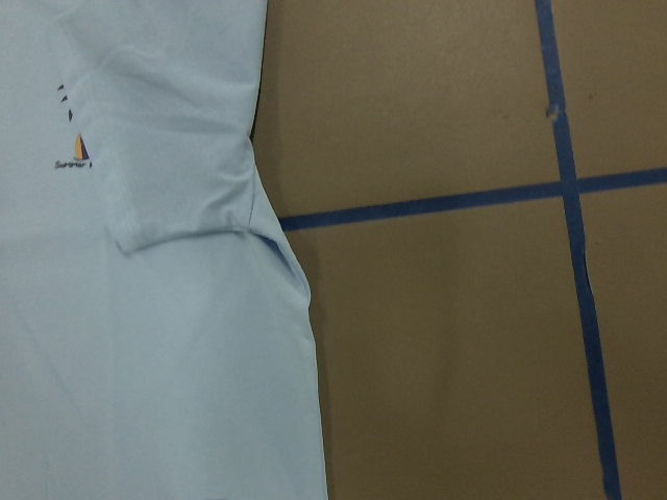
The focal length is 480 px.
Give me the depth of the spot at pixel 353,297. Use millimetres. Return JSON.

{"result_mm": 318}

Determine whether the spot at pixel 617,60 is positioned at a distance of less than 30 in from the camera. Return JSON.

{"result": true}

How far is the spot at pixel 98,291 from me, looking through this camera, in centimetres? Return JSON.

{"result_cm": 33.3}

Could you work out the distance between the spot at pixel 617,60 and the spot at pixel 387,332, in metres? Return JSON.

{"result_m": 0.229}

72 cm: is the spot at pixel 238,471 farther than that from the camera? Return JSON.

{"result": false}

